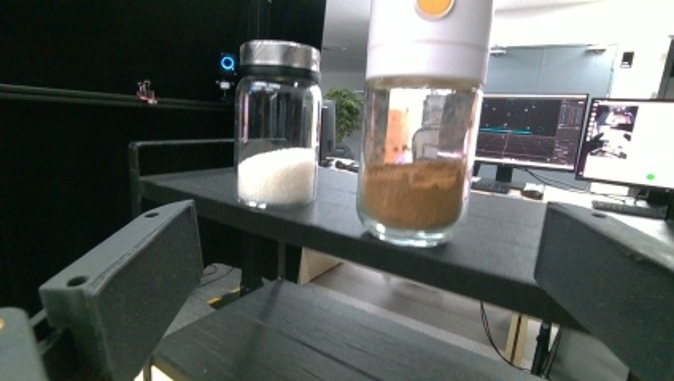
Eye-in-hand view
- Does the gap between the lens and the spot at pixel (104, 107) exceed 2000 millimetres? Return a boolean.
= False
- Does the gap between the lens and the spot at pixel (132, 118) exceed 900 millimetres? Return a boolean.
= True
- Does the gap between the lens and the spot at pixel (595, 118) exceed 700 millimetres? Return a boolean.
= True
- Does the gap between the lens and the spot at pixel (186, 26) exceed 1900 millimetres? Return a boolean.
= False
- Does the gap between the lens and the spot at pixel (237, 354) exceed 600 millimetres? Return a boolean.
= False
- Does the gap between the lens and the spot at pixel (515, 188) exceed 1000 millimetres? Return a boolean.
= True
